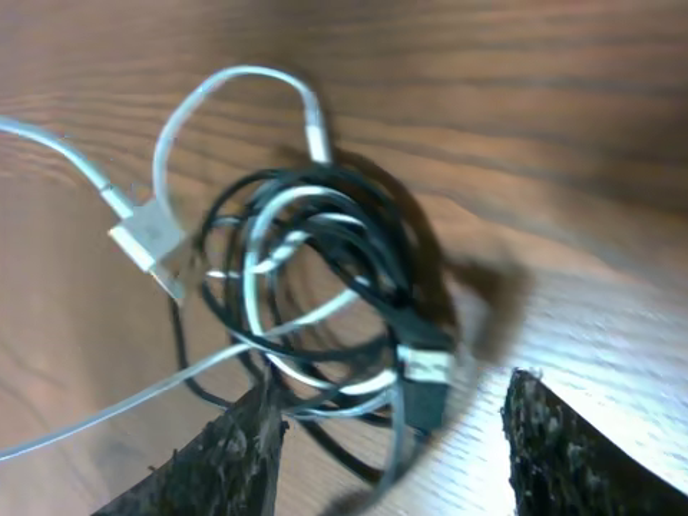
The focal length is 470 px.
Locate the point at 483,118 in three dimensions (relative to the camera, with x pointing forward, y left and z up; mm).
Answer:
(162, -50, 50)

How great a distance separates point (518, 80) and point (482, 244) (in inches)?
2.25

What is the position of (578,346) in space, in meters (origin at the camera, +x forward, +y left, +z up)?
(0.144, -0.076, -0.028)

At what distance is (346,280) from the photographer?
0.185 m

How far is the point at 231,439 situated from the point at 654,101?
0.140 meters

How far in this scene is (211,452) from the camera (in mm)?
72

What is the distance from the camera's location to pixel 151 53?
1.024 feet

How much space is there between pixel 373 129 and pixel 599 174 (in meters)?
0.092

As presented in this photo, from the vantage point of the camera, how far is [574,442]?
0.212 feet

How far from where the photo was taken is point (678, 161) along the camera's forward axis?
0.123 meters

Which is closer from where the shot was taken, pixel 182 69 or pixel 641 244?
pixel 641 244

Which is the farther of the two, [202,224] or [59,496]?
[59,496]

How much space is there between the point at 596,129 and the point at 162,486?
14.4 cm

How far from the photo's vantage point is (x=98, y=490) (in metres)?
0.404

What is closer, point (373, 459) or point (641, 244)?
point (641, 244)

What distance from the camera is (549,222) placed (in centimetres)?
14.8

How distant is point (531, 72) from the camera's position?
15.0 cm
